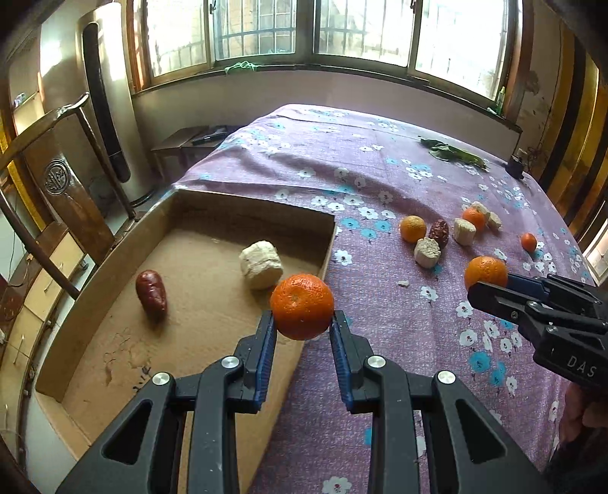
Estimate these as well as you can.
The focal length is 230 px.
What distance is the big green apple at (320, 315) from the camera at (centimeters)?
No big green apple visible
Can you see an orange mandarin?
Yes
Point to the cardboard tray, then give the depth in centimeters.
(114, 266), 18.6 cm
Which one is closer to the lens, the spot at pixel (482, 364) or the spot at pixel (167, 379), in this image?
The spot at pixel (167, 379)
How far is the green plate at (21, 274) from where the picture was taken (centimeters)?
Green plate not visible
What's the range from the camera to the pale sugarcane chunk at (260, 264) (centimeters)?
About 19.0 cm
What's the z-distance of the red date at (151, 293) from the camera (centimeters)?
About 16.7 cm
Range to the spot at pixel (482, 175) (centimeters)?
About 41.6 cm
